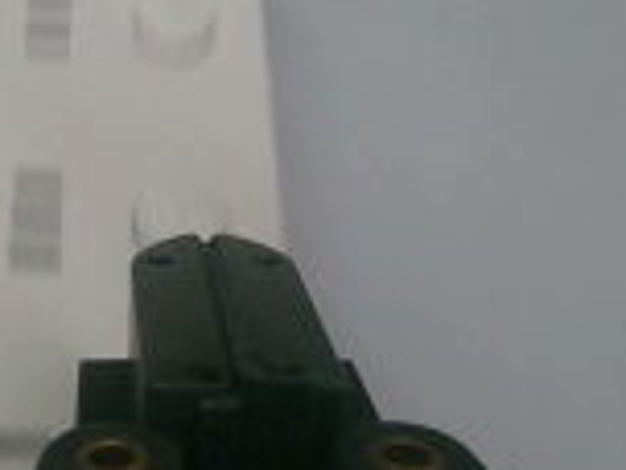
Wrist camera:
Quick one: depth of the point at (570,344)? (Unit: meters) About 0.165 meters from the camera.
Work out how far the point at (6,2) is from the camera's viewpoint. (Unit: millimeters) 120 millimeters, roughly.
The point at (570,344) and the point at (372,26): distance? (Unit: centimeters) About 7.1 centimeters.
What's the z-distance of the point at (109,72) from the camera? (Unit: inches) 4.6 inches.
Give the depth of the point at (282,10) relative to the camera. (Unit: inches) It's roughly 7.2 inches from the lens.
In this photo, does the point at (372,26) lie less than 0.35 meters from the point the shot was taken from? Yep.
